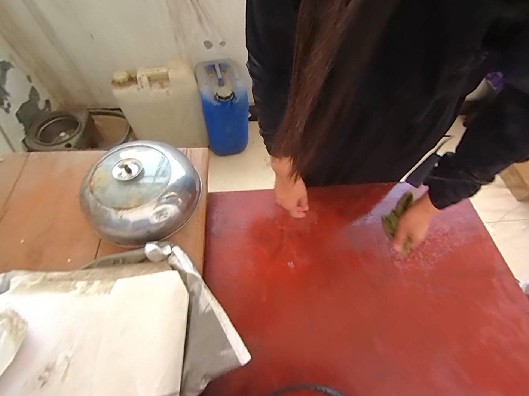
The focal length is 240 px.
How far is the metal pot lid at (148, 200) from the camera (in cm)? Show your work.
Opposite edges: (79, 194), (201, 194)
Real size ~ 27.2 cm
Size in the image = 201 - 79 = 122 px
Depth = focal length * real size / size in the image = 240 * 27.2 / 122 = 53.5 cm
